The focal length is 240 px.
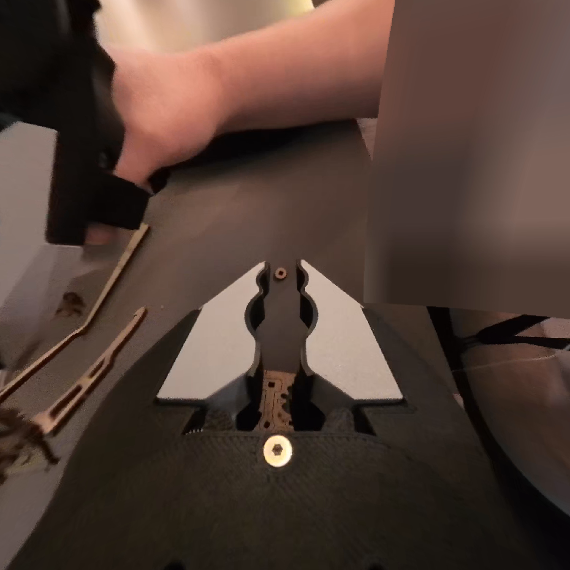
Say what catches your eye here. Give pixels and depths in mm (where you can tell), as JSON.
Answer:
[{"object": "tiny wooden ring", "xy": [280, 272]}, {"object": "counter", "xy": [246, 215], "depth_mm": 209}]

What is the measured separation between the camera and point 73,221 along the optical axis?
93 mm

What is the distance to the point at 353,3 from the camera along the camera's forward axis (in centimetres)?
15.9

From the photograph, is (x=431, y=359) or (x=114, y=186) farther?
(x=431, y=359)

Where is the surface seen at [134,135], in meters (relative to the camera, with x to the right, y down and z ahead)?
(-0.073, -0.072, 0.116)

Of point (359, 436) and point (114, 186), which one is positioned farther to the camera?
point (114, 186)

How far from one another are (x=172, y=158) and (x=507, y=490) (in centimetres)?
41.7

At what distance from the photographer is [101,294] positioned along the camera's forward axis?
19.8 centimetres

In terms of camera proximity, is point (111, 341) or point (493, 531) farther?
point (111, 341)

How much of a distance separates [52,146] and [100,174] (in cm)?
1.5

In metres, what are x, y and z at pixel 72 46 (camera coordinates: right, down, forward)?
(-0.072, -0.081, 0.081)

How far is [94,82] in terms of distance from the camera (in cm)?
8.4

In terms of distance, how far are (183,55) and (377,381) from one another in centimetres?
19.1

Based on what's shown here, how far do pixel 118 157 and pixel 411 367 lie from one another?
0.132 metres

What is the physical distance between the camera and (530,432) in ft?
0.590

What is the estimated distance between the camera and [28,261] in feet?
0.294

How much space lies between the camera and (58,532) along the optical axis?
0.141 ft

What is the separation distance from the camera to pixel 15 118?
0.084 m
